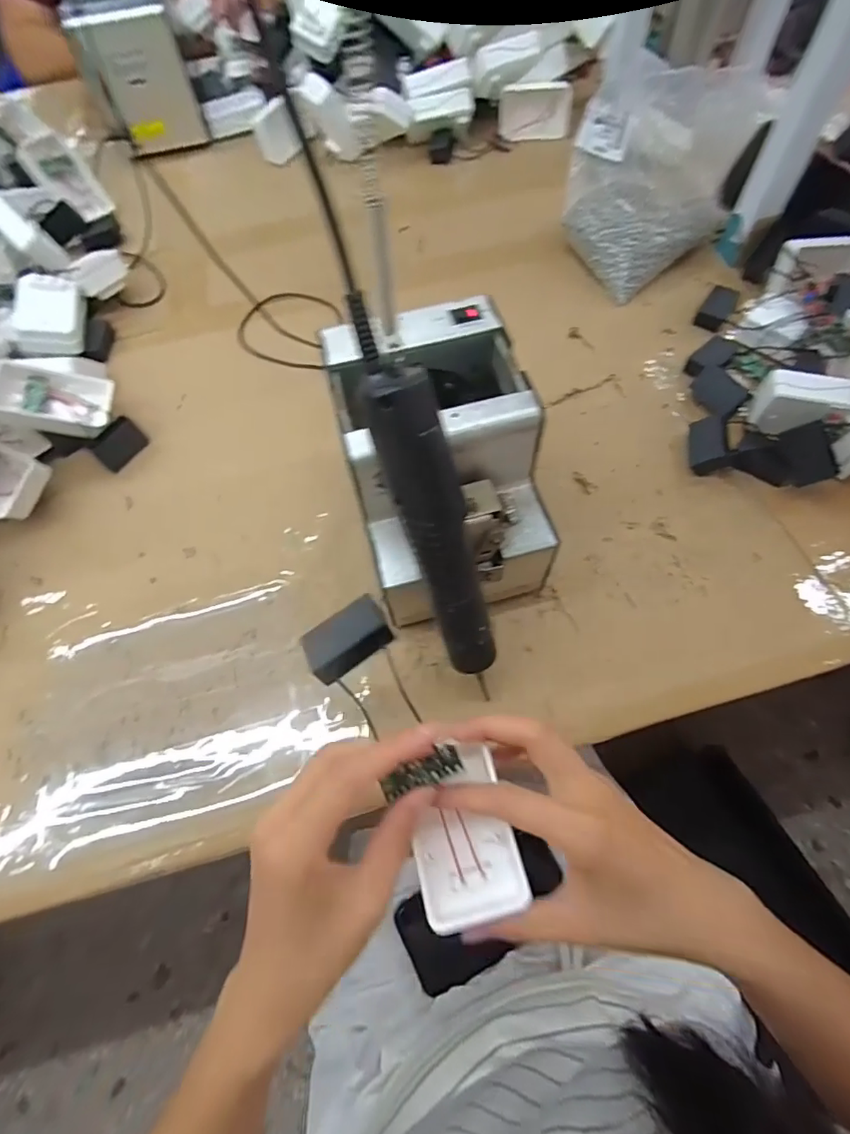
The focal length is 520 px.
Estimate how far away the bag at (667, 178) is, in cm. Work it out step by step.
Edges: (725, 67), (618, 305)
Real size across the line of sight ≈ 27.5 cm
Apparent size = √((725 − 618)² + (305 − 67)²) = 261 px
Distance = focal length × real size / apparent size = 520 × 27.5 / 261 = 54.8 cm
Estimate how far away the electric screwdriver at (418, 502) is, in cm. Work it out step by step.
Edges: (358, 291), (469, 675)
Real size across the line of sight ≈ 23.2 cm
Apparent size = √((469 − 358)² + (675 − 291)²) = 400 px
Distance = focal length × real size / apparent size = 520 × 23.2 / 400 = 30.2 cm
